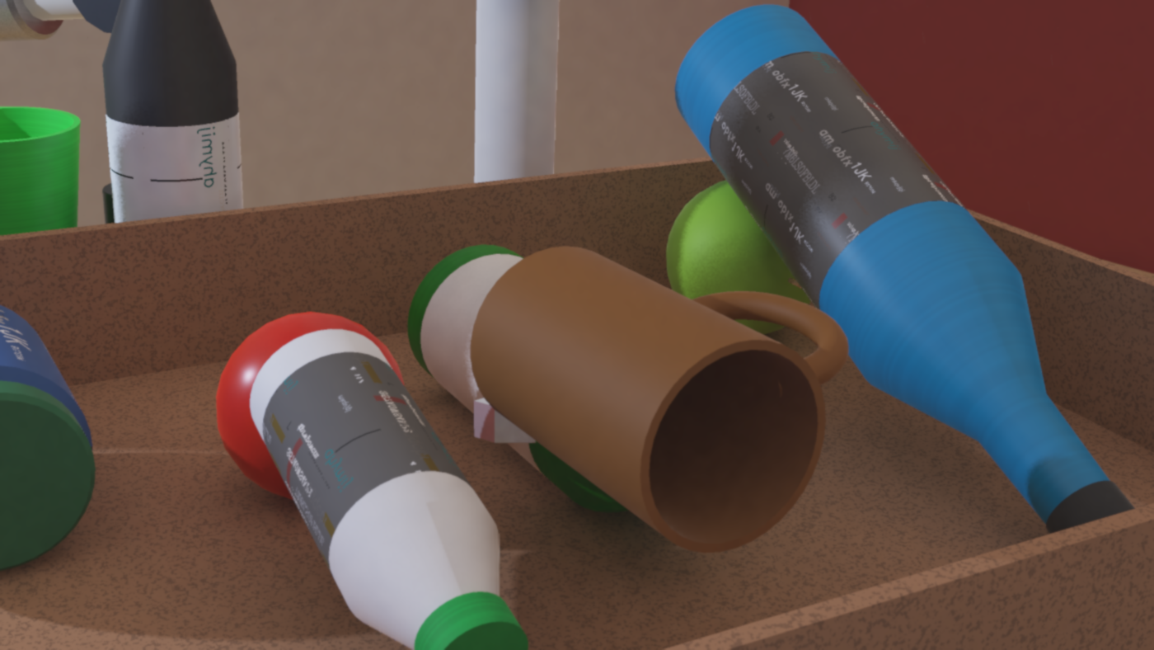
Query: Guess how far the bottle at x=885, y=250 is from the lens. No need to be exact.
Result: around 586 millimetres
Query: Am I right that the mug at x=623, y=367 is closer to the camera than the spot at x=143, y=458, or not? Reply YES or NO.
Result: YES
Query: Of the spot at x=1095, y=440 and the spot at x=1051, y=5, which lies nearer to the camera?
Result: the spot at x=1095, y=440
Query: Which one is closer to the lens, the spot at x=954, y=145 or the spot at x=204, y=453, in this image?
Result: the spot at x=204, y=453
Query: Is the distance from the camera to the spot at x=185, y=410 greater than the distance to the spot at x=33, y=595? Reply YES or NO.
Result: YES
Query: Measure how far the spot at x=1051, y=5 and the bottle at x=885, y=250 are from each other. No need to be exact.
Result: around 3480 millimetres
